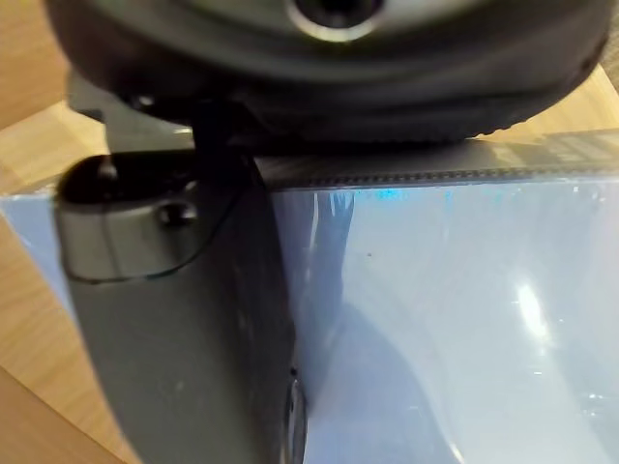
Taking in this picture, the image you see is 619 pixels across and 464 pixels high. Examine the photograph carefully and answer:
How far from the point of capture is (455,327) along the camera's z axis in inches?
3.56

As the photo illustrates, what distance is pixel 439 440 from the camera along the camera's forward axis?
109 millimetres

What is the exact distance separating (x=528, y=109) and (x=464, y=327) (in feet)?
0.20

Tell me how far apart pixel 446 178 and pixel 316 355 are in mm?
68

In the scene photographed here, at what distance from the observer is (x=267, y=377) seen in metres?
0.07

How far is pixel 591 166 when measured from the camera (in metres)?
0.07

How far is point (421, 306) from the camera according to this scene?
0.09 metres

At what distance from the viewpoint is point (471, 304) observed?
0.09 meters

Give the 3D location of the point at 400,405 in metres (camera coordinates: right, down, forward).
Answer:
(0.031, 0.059, 0.105)

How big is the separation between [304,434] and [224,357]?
0.07 m

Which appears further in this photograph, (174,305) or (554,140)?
(554,140)

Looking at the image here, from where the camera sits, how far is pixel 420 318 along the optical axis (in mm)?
90

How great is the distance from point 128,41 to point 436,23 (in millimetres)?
44

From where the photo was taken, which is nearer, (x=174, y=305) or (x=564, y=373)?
(x=174, y=305)

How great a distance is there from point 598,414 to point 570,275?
5.6cm

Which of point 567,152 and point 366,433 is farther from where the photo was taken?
point 366,433

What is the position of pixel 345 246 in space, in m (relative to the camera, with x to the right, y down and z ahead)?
(0.009, 0.002, 0.082)

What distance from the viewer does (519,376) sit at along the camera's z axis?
0.10 metres

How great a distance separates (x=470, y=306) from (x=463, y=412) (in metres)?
0.04

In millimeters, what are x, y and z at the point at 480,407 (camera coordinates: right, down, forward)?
(57, 58, 101)

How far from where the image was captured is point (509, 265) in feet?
0.27

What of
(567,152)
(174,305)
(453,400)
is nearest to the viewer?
(174,305)

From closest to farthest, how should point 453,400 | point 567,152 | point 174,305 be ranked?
point 174,305 → point 567,152 → point 453,400
